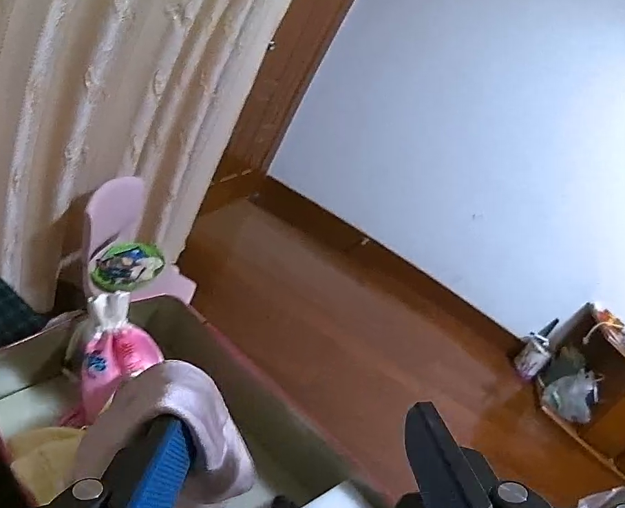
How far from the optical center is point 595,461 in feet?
6.45

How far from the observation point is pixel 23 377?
23.3cm

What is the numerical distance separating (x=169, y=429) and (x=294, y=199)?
2.57 meters

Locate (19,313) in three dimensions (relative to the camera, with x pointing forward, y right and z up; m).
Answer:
(0.294, -0.247, -0.045)

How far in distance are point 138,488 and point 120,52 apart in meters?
1.00

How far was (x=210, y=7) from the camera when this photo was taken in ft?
3.21

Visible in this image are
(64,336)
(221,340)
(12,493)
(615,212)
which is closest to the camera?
(12,493)

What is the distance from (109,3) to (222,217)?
63.77 inches

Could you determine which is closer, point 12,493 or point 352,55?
point 12,493

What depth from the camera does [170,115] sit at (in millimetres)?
1166

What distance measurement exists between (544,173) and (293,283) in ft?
5.11

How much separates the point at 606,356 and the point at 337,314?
5.320 feet

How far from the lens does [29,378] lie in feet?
0.79

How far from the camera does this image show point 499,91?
209.3cm

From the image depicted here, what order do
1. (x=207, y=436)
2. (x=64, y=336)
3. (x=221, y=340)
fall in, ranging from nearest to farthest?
(x=207, y=436) → (x=64, y=336) → (x=221, y=340)

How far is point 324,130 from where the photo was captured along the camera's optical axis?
8.045 ft

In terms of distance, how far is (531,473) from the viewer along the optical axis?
1653mm

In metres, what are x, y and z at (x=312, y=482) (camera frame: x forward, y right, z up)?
(0.283, 0.001, -0.169)

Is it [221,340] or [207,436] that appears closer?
[207,436]

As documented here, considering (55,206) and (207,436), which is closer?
(207,436)

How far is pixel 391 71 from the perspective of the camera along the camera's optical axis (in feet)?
7.33

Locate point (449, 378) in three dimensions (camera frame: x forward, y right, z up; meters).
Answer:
(2.020, 0.706, -0.620)

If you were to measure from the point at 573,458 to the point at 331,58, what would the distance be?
2706 mm
